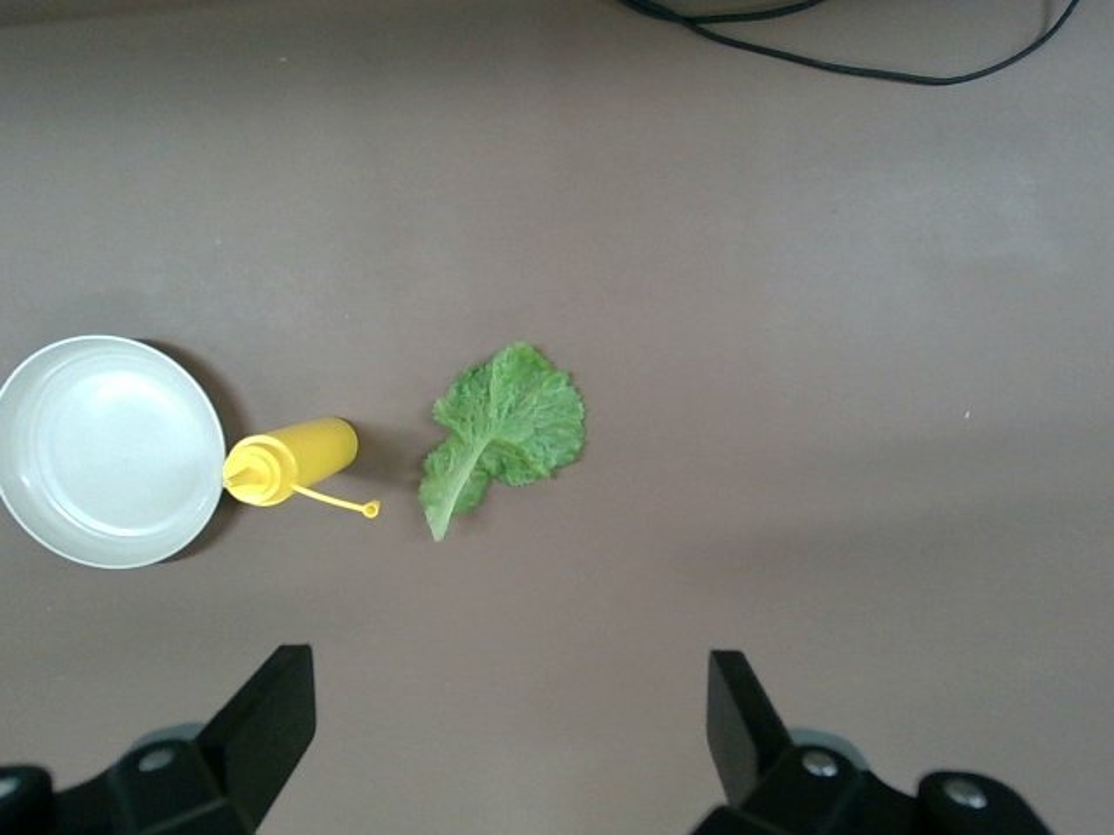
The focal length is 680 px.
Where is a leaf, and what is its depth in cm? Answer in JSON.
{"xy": [512, 413], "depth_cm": 55.8}
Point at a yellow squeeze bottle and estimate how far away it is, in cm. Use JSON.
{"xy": [275, 465], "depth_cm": 43.4}
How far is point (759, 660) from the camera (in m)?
0.60
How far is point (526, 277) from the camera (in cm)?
56.4
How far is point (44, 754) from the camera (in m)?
0.62
